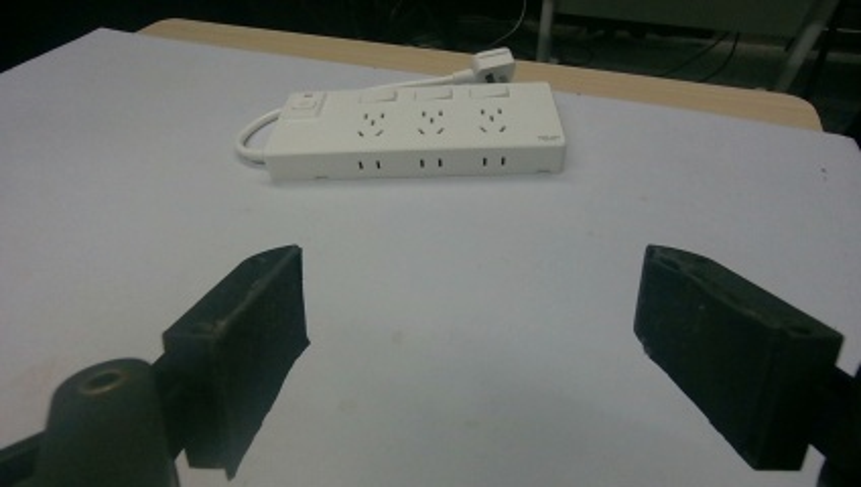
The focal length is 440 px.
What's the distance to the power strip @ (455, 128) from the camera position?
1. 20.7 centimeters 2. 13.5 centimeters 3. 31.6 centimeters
3. 31.6 centimeters
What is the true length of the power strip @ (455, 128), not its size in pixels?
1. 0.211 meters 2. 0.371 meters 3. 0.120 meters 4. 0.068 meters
1. 0.211 meters
